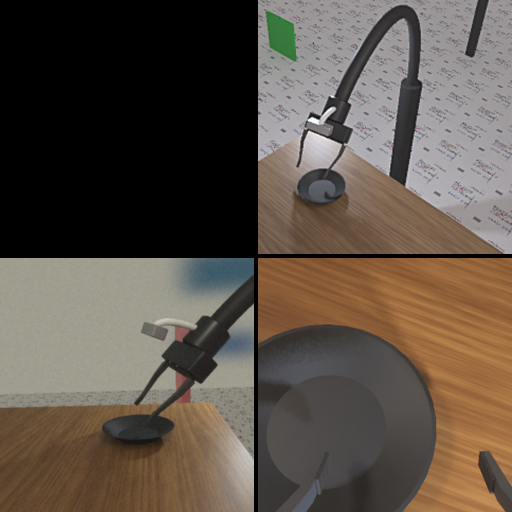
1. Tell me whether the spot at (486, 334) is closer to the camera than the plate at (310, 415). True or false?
False.
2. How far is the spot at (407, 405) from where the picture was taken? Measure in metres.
0.182
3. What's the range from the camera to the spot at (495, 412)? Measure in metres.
0.199
